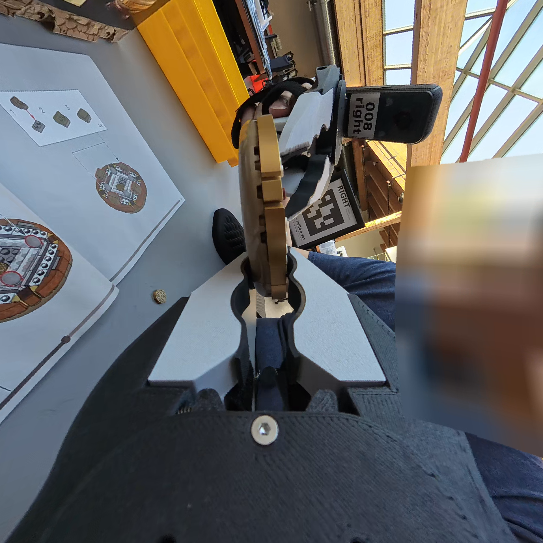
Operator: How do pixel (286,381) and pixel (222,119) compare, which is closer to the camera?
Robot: Pixel (286,381).
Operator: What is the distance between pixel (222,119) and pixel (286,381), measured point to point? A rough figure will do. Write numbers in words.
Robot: Fifty centimetres.
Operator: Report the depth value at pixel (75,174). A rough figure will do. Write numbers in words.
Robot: Twenty centimetres.
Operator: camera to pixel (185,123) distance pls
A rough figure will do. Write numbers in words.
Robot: Forty-three centimetres.
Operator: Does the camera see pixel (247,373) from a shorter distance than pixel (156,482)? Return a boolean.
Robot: False
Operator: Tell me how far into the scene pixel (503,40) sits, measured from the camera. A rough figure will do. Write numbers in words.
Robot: Four hundred sixty-six centimetres.
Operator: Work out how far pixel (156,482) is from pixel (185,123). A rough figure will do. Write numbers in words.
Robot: Fifty-two centimetres.
